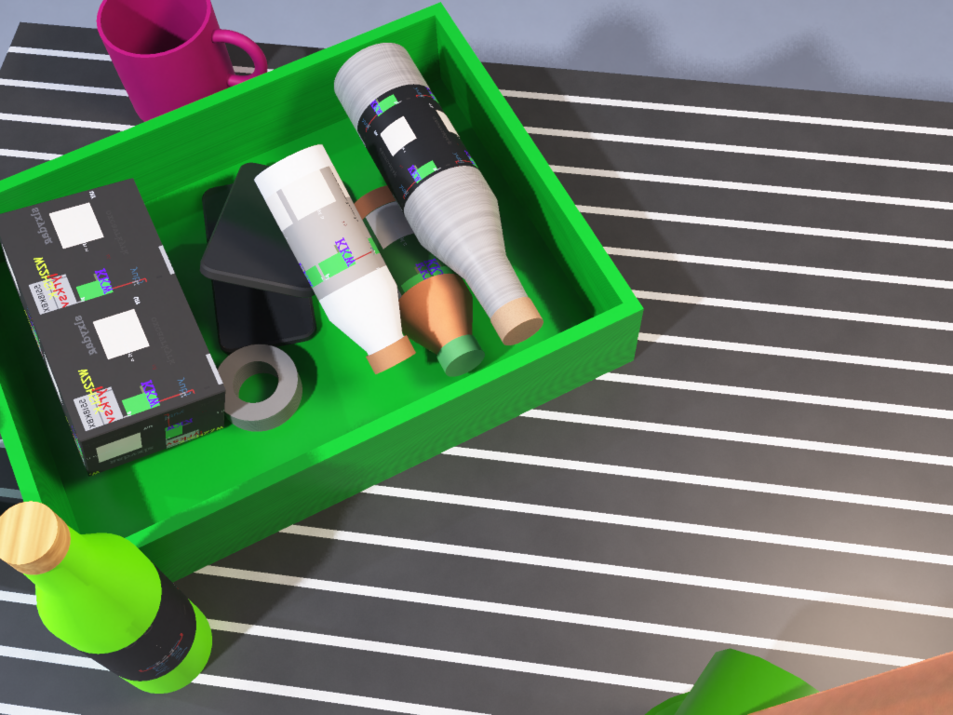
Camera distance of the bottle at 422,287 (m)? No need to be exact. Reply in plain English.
The camera sees the bottle at 422,287 at a depth of 0.78m.
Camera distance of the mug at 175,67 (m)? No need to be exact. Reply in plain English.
The camera sees the mug at 175,67 at a depth of 0.85m.
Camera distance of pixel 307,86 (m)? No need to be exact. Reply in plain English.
The camera sees pixel 307,86 at a depth of 0.86m.
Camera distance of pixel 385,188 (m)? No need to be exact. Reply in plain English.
The camera sees pixel 385,188 at a depth of 0.81m.
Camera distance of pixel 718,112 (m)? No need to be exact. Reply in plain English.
The camera sees pixel 718,112 at a depth of 0.90m.
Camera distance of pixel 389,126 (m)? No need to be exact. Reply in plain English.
The camera sees pixel 389,126 at a depth of 0.78m.
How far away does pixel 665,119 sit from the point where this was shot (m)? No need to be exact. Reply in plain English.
From the viewpoint of this photo, pixel 665,119 is 0.90m away.
